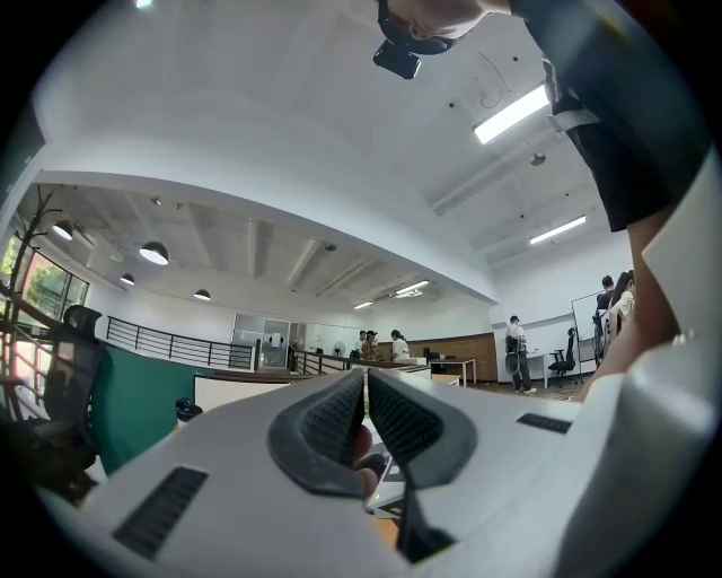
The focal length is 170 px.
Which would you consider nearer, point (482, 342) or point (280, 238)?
point (280, 238)

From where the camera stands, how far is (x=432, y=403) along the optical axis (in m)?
0.060

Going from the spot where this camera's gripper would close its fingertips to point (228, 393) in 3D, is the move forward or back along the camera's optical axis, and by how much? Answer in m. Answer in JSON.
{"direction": "forward", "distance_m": 0.546}

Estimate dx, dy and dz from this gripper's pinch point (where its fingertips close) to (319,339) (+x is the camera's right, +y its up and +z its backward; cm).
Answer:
(-121.3, -148.3, -465.8)

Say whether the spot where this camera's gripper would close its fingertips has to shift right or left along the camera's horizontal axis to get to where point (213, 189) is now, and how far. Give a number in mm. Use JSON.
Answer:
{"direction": "left", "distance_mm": 1011}

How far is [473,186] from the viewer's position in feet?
6.682

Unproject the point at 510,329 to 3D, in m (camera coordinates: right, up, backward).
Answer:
(3.585, -1.022, -3.256)

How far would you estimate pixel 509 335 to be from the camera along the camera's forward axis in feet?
10.622

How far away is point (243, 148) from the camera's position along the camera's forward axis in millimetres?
1020

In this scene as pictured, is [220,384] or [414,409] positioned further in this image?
[220,384]

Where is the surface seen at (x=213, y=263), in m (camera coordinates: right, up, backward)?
(-4.123, 0.646, -3.872)

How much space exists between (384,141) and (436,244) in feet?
5.022

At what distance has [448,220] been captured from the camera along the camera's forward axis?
283.9 centimetres

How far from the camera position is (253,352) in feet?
12.972

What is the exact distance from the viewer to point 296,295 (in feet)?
17.305

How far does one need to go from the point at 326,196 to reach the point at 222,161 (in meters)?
0.905

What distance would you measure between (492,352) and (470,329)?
2.827ft

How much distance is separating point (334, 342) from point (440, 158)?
16.106 ft

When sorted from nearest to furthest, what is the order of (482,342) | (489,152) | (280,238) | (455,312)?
(489,152) → (280,238) → (482,342) → (455,312)

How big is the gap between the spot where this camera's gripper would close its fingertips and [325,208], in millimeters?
1454

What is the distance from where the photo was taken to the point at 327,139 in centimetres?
161.2

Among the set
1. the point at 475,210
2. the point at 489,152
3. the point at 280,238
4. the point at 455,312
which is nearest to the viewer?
the point at 489,152

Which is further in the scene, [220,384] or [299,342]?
[299,342]

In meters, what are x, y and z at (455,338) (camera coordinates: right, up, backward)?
(2.764, -1.517, -4.527)

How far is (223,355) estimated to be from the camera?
11.927 ft

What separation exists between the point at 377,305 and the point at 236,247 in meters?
4.271

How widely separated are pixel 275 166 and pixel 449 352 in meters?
5.645
